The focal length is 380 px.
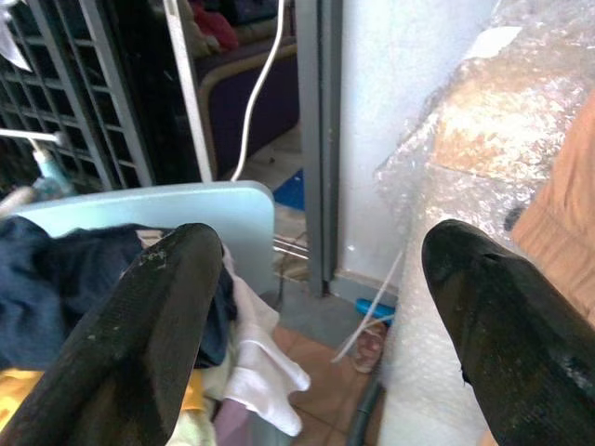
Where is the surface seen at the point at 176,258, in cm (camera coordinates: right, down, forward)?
(-2.5, 0.8, 7.4)

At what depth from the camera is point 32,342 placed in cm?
24.4

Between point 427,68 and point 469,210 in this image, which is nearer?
point 469,210

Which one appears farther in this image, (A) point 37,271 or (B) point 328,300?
(B) point 328,300

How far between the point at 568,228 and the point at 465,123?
0.267ft

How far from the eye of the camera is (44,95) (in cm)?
121.4

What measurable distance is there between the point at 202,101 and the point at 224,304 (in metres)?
0.943

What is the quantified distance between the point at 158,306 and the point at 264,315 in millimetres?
362

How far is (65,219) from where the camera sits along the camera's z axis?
0.480m

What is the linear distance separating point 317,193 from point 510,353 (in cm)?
84.9

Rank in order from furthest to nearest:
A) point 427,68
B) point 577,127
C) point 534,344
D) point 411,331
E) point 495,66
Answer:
point 427,68
point 411,331
point 495,66
point 577,127
point 534,344

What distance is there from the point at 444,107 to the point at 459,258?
0.595 feet

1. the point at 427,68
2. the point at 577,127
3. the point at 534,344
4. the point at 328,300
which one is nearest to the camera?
the point at 534,344

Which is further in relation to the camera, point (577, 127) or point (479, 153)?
point (479, 153)

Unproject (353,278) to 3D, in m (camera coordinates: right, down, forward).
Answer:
(0.134, 0.155, 1.000)

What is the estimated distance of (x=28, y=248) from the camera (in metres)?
0.262

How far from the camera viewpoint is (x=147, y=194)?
48.1cm

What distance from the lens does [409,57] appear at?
71.5 centimetres

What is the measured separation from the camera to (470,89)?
0.739ft

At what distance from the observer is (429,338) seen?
30.1 cm

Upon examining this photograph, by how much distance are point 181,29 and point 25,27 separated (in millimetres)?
470

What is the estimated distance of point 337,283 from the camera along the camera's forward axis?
3.365 feet

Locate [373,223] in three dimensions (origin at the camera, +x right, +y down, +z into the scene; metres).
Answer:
(0.172, 0.010, 0.925)
